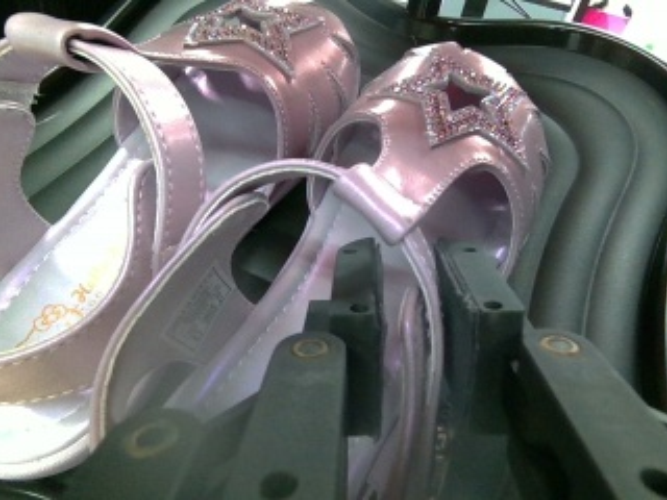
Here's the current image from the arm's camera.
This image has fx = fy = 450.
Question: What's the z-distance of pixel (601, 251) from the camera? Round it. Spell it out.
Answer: Sixteen centimetres.

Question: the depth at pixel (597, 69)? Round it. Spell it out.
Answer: Twenty centimetres.

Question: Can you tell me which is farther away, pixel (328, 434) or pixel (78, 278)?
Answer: Pixel (78, 278).

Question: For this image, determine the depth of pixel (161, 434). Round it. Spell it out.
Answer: Six centimetres.

